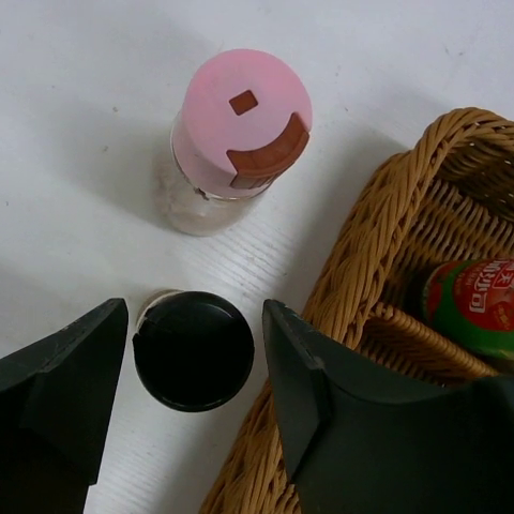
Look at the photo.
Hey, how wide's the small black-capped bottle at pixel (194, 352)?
My estimate is 41 mm.

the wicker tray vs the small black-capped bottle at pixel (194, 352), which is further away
Probably the wicker tray.

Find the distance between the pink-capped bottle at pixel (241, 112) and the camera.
About 144 mm from the camera.

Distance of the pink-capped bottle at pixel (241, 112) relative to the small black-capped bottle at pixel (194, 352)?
Estimated: 84 mm.

